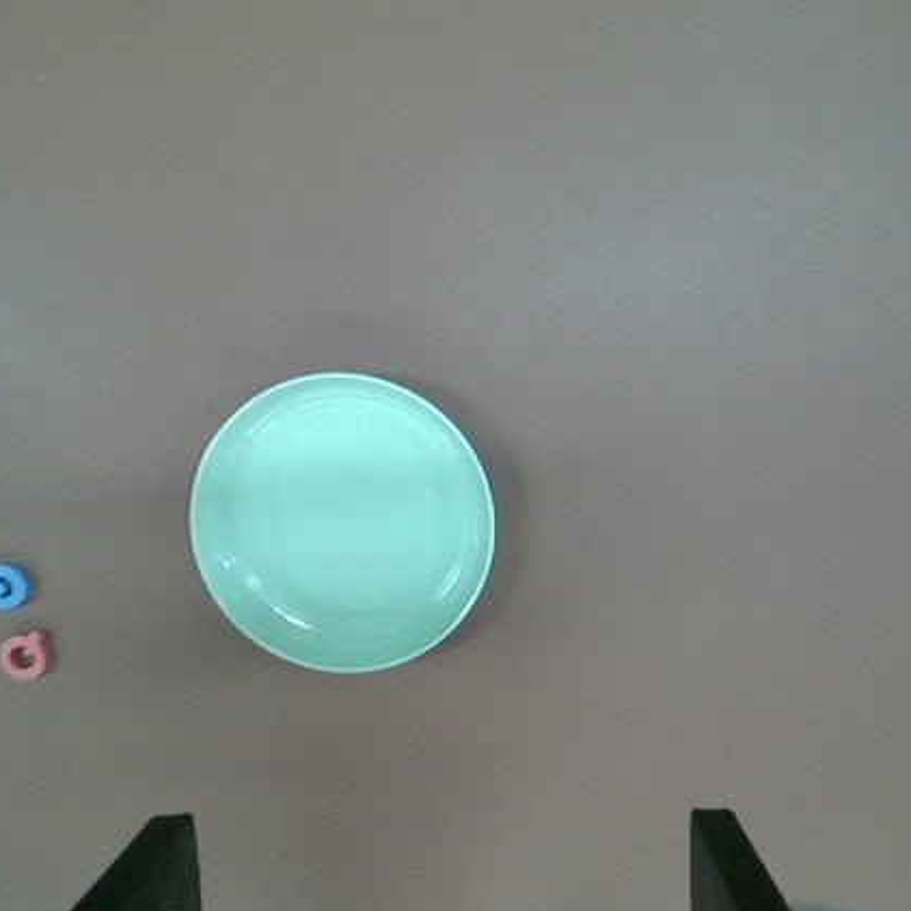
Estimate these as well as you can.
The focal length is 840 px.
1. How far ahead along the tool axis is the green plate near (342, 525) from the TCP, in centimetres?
About 40.4 centimetres.
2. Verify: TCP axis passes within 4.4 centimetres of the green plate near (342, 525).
No.
